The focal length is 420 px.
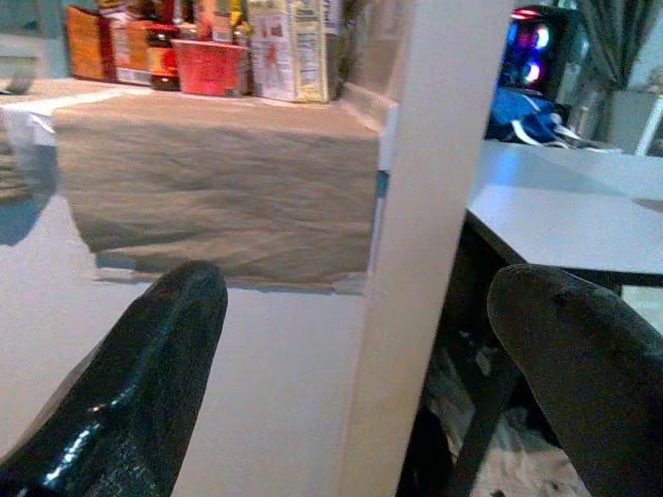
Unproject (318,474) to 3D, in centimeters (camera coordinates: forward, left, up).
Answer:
(65.3, 1.9, -36.9)

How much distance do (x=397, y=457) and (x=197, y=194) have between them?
49.5cm

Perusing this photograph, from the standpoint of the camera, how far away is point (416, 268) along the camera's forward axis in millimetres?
489

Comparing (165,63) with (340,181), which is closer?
(340,181)

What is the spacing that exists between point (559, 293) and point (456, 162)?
1.246ft

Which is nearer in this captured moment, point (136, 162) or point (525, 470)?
point (136, 162)

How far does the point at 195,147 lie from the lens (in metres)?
0.42

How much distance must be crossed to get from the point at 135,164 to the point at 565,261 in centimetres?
42.9

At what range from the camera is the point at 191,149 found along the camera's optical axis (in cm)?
41.7

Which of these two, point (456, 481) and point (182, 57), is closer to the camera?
point (456, 481)

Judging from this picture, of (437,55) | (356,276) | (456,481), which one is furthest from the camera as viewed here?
(456,481)

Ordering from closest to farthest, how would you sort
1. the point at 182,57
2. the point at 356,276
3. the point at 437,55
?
the point at 437,55 → the point at 356,276 → the point at 182,57

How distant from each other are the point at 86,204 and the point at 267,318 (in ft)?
0.79

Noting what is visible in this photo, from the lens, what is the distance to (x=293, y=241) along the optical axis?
468 mm

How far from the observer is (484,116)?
0.42 meters

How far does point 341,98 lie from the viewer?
2.623 feet

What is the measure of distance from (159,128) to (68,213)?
0.511 feet

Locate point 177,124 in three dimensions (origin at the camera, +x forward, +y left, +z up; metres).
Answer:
(0.409, 0.150, 0.115)

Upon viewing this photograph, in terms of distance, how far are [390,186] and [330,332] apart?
0.21 m

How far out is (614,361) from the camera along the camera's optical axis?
0.06 m

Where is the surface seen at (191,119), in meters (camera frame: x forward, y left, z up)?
(0.414, 0.139, 0.122)

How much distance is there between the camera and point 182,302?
7.6 cm

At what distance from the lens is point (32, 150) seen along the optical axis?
417 millimetres
